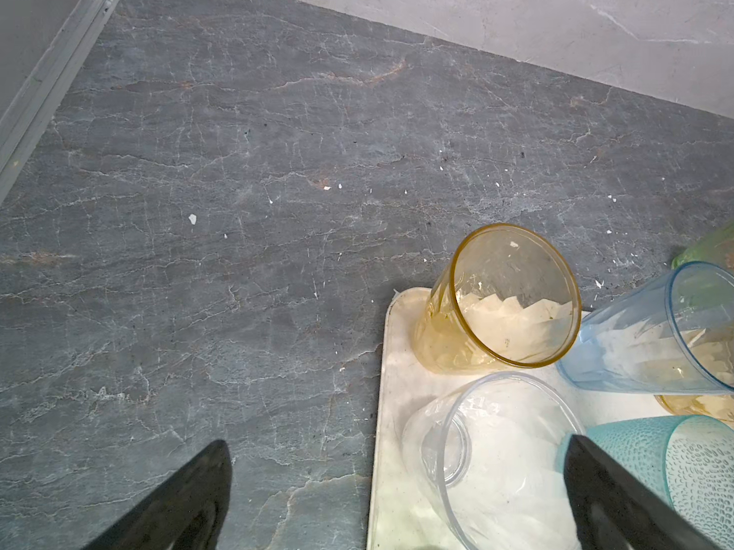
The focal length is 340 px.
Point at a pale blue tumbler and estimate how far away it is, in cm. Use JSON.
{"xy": [666, 321], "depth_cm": 21.7}
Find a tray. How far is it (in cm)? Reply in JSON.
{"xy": [408, 532], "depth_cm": 26.2}
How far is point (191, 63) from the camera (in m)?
0.384
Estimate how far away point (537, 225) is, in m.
0.403
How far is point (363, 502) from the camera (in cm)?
26.5
